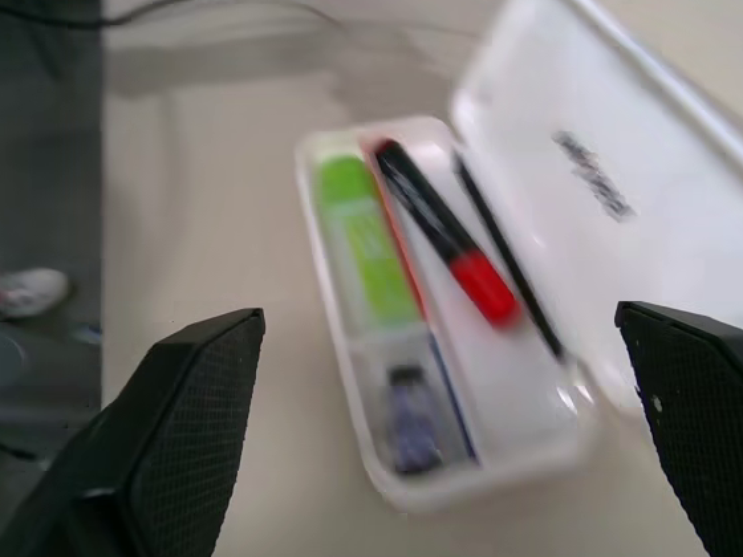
1. I'm wondering how far the red marker at pixel 465,259 is from the green marker at pixel 364,256. [cm] No need to be exact. Return JSON.
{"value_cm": 5}
2. If I'm looking through this camera, how far away is the red marker at pixel 465,259? [cm] No need to be exact. Return JSON.
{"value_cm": 25}
